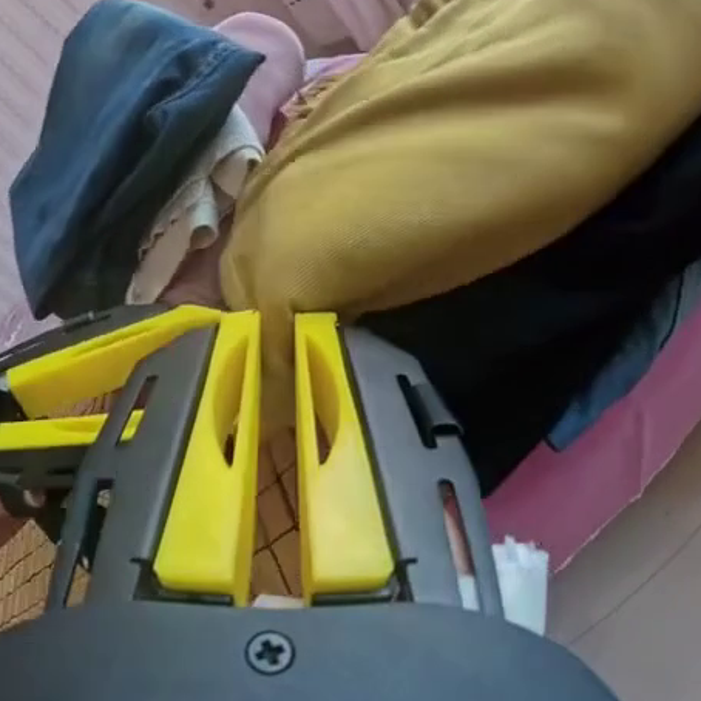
1. What's the depth of pixel (x=328, y=507) in this frame, in m? No need to be exact.
approximately 0.07 m
2. What's the depth of pixel (x=362, y=618) in this frame, in m? No need to be exact.
approximately 0.05 m
3. What's the depth of pixel (x=132, y=507) in this frame, in m? No need to be exact.
approximately 0.06 m
4. What's the depth of pixel (x=394, y=479) in this frame, in m? No need to be exact.
approximately 0.08 m
